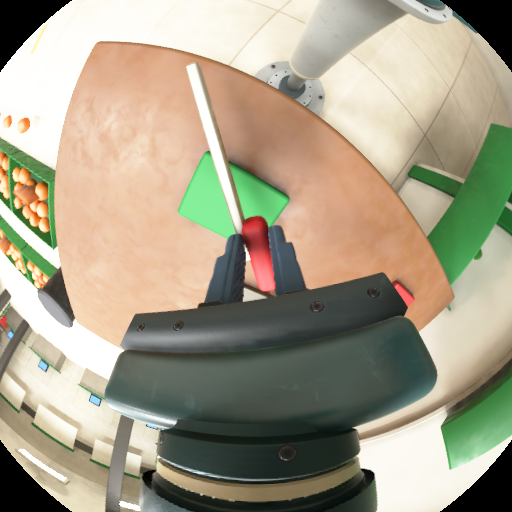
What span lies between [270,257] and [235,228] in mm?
38

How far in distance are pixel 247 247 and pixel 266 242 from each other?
0.016 m

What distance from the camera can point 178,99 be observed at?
174 mm

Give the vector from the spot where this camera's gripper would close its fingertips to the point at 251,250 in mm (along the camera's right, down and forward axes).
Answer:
(-4, 8, 2)

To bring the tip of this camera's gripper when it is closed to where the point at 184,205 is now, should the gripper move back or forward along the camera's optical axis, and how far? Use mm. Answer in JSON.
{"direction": "forward", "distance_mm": 91}

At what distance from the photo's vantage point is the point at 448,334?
427 mm

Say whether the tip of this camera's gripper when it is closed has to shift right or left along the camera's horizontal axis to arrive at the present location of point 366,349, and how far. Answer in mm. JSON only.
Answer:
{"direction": "right", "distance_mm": 28}

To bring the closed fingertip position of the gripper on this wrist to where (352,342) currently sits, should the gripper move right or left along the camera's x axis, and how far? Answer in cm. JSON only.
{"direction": "right", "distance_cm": 2.5}

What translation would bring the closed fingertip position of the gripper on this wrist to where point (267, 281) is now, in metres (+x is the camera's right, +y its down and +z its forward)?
(0.010, 0.036, 0.019)

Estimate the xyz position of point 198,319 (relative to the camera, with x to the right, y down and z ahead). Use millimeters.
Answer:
(-21, 23, 65)

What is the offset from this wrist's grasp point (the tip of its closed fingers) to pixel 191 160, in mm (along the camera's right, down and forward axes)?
(-88, -117, 73)

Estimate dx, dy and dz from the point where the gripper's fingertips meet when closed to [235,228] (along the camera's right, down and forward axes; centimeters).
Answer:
(-1.7, -0.9, -0.3)

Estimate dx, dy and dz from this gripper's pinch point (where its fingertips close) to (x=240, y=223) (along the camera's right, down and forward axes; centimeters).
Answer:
(-1.3, -1.3, -0.6)

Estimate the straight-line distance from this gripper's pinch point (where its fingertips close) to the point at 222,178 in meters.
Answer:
0.056

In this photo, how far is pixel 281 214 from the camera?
0.271 metres

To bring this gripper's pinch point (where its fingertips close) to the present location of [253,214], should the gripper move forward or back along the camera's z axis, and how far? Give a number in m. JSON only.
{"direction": "forward", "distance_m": 0.100}

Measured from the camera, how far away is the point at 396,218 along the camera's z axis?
267 millimetres

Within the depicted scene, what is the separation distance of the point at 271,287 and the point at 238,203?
0.272ft

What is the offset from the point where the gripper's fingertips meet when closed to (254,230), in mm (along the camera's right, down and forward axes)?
(-2, -7, -9)

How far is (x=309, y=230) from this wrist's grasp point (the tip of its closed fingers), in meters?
0.158
